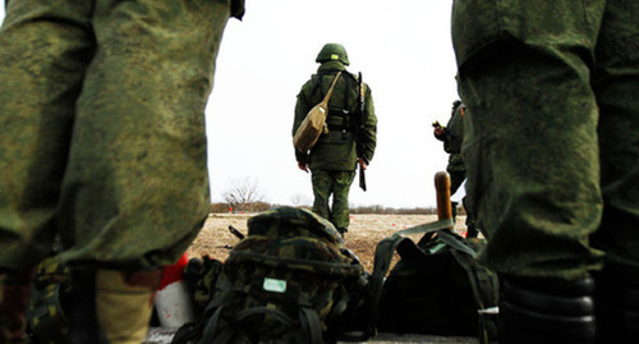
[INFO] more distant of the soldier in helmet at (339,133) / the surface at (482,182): The soldier in helmet at (339,133)
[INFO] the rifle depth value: 12.9 feet
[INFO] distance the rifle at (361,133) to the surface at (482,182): 8.8 feet
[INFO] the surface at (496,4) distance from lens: 4.2 feet
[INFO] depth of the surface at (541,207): 3.9 feet
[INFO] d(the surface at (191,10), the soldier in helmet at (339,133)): 8.7 feet
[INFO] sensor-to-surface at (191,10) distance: 4.2 feet
